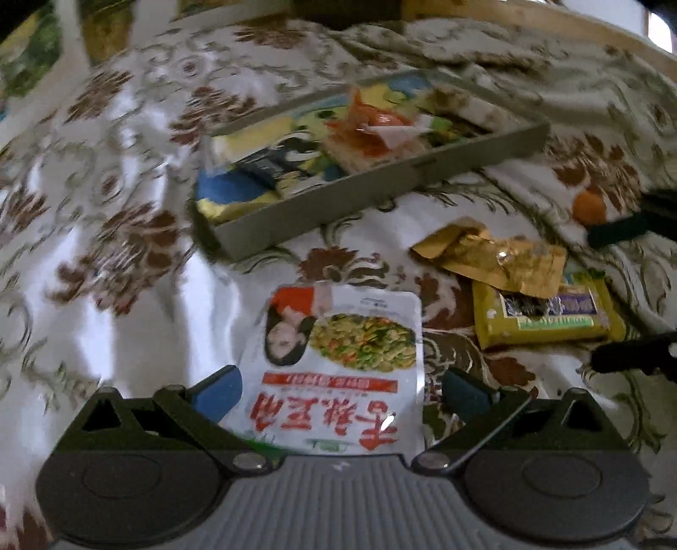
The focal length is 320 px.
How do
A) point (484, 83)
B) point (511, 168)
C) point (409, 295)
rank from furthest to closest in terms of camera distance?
point (484, 83), point (511, 168), point (409, 295)

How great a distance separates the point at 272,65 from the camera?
18.69 inches

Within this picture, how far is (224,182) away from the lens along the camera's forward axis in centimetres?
28.7

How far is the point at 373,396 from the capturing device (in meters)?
0.142

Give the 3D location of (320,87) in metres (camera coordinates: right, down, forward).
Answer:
(-0.039, -0.355, 0.457)

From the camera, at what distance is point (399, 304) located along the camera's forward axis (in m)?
0.193

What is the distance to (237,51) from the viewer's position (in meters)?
0.467

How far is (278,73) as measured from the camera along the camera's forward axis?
1.550 ft

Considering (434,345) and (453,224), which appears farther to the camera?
(453,224)

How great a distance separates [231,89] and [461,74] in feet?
1.296

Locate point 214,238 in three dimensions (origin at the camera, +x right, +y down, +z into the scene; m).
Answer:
(-0.099, -0.042, 0.227)

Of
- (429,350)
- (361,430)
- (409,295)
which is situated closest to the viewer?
(361,430)

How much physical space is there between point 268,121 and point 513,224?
0.338 metres

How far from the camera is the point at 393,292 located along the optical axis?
0.200 meters

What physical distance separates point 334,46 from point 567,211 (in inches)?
22.52

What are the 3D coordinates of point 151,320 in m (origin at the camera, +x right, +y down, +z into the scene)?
(-0.128, 0.018, 0.181)

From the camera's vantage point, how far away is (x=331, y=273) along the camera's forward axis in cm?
21.6

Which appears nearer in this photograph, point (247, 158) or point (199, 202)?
point (199, 202)

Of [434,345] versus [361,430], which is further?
[434,345]

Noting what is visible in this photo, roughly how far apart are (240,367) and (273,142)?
1.009ft

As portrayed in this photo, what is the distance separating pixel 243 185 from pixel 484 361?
26.9 centimetres

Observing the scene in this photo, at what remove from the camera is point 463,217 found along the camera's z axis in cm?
23.4

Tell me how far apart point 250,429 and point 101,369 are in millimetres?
109
